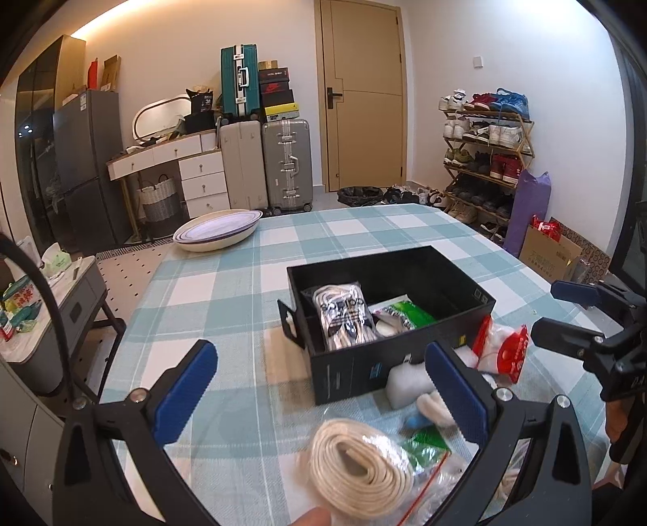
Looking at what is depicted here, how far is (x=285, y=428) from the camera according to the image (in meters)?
0.18

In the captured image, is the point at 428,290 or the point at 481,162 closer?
the point at 428,290

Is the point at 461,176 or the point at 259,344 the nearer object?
the point at 259,344

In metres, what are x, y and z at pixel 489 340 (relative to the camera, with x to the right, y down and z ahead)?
(0.161, 0.068, 0.192)

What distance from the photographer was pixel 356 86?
74.34 inches

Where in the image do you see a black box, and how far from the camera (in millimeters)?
(407, 353), 185 millimeters

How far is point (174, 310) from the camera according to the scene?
1.008 ft

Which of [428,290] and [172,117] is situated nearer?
[428,290]

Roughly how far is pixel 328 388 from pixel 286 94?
6.534ft

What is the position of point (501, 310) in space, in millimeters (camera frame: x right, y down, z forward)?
(256, 59, 282)

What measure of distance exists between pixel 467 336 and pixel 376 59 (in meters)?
2.67

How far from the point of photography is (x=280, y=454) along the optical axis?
0.16 meters

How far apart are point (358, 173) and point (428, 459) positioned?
8.270 feet

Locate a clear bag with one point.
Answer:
(356, 471)

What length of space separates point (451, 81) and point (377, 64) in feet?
2.59

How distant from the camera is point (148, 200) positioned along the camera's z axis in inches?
62.02

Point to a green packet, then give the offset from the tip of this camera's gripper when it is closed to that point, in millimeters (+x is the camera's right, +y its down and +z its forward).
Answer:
[407,312], offset (101, 16, 147)

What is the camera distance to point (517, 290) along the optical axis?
0.32 metres

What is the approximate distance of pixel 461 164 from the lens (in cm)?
143.7

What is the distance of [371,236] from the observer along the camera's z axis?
494mm
